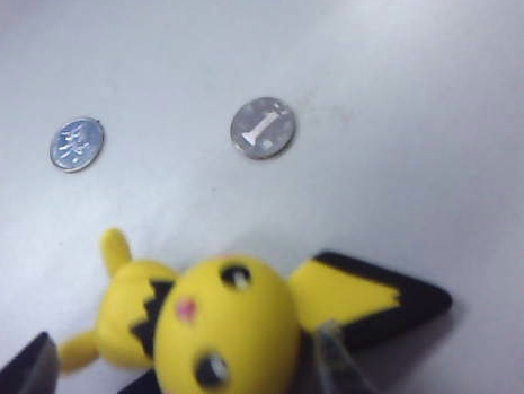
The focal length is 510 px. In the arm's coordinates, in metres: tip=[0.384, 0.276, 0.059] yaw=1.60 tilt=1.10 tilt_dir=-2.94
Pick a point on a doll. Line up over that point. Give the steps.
Doll: pixel (215, 334)
Where the gripper would land: (188, 340)
Gap right in the image ≈ 0.005 m
Gap up in the image ≈ 0.001 m
Image right, in the arm's axes = (cos(yaw), sin(yaw)) = (cos(1.60), sin(1.60)) = (-0.029, 1.000)
Image up, in the arm's axes = (-sin(yaw), cos(yaw)) = (-1.000, -0.029)
Move = gap right × image right + gap up × image up = 0.005 × (-0.029, 1.000) + 0.001 × (-1.000, -0.029) = (-0.001, 0.005) m
Goal = tip + move = (0.384, 0.276) + (-0.001, 0.005) = (0.383, 0.281) m
Distance to move = √((-0.001)² + 0.005²) = 0.005 m
Lined up before the move (within 0.02 m)? 0.005 < 0.02, so yes
